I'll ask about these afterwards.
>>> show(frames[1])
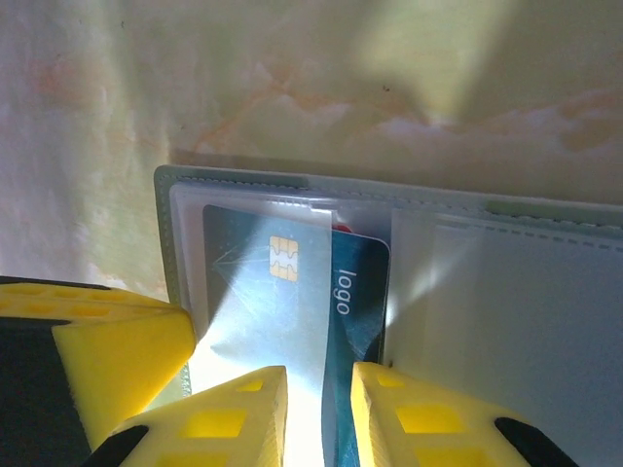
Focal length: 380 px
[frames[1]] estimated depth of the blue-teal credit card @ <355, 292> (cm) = 8.8
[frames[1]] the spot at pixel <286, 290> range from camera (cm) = 10.0
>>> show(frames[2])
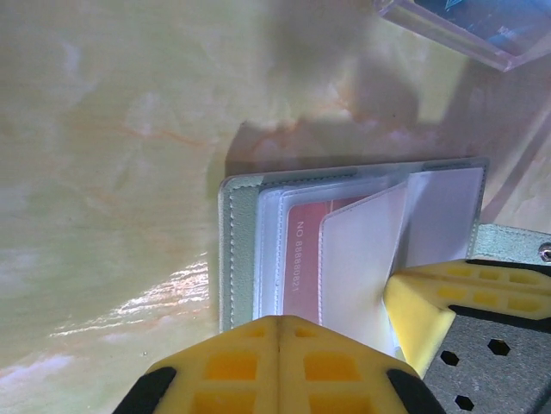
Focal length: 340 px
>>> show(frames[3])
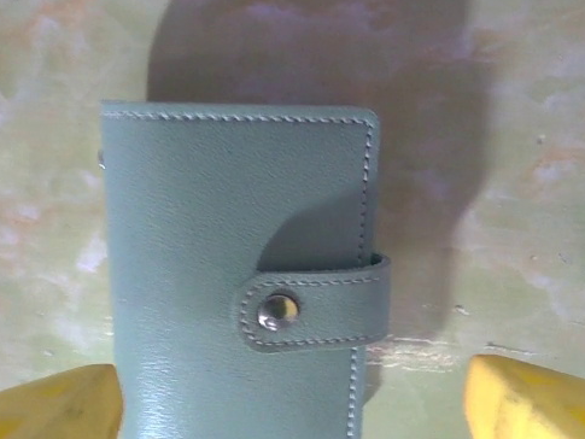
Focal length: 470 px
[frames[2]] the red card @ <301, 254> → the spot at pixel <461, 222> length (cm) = 11.4
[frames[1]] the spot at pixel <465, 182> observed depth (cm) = 7.6
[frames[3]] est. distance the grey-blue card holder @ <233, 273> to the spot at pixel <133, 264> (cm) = 2.7
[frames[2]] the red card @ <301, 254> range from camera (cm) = 12.6
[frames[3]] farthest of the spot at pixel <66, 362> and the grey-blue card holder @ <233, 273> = spot at pixel <66, 362>
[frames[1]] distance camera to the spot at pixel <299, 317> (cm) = 10.0
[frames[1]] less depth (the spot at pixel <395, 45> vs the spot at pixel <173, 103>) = spot at pixel <395, 45>
